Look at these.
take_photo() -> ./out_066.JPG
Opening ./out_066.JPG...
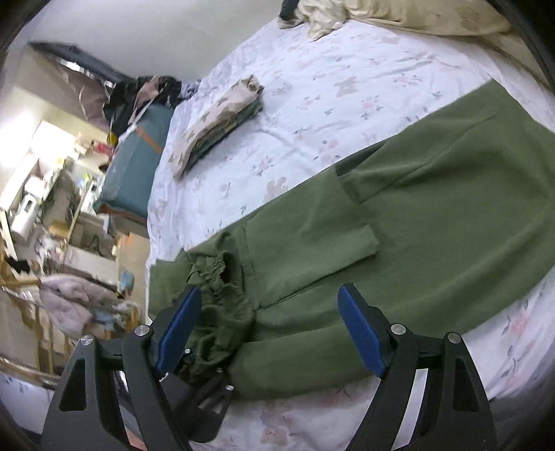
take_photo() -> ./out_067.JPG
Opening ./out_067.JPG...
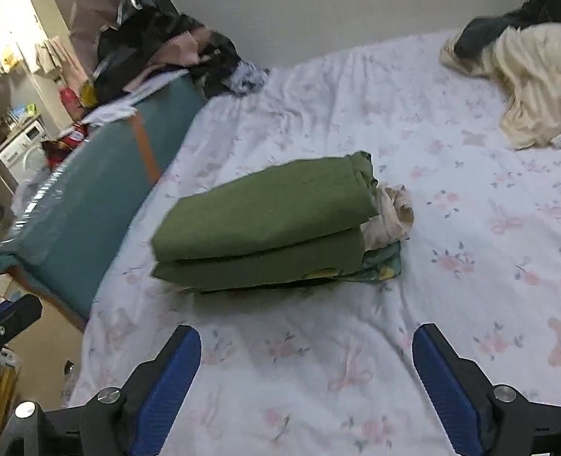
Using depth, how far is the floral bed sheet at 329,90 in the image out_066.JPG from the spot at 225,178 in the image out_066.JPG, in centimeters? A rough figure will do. 29 centimetres.
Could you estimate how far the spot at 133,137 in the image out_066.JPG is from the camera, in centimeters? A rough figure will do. 73 centimetres.
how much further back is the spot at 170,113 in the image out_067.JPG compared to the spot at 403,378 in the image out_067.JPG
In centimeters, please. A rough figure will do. 60 centimetres.
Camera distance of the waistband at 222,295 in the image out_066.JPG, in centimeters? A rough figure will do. 26 centimetres.
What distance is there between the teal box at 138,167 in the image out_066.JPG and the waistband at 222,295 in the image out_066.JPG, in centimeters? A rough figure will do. 71 centimetres.
